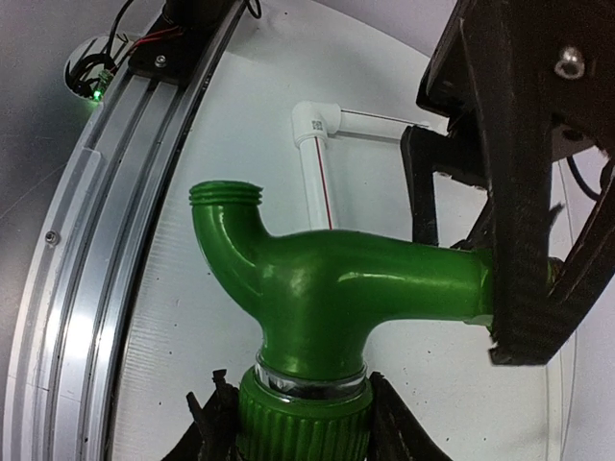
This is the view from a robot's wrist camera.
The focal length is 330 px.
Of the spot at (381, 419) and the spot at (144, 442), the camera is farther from the spot at (144, 442).
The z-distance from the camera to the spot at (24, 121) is 0.230 m.
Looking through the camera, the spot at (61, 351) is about 0.199 m away.
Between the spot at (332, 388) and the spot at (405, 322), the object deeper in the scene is the spot at (405, 322).
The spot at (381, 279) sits 0.067 m from the camera.
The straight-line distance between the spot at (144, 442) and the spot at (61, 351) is 0.098 m.
